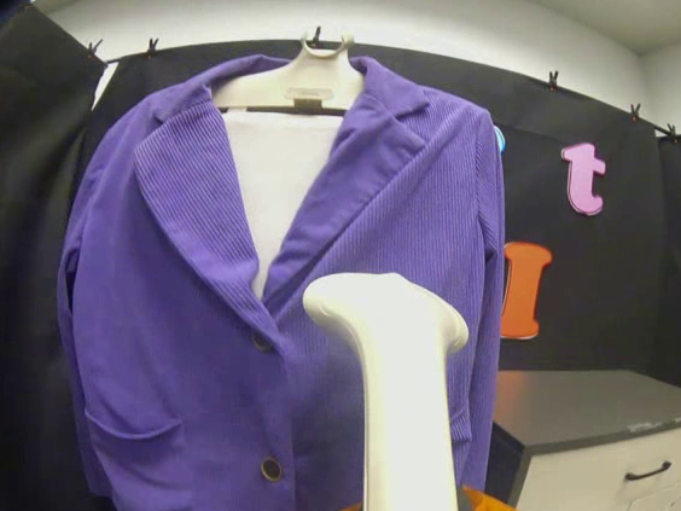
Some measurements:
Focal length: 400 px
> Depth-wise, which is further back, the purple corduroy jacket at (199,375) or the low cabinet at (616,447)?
low cabinet
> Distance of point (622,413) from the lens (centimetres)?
43.4
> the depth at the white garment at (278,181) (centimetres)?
35.2
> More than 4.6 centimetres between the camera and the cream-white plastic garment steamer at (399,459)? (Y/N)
Y.
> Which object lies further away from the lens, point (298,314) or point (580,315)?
point (580,315)
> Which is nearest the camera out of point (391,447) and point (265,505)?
point (391,447)
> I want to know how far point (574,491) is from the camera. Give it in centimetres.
35.3
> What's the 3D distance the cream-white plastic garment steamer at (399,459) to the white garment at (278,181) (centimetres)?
29.8
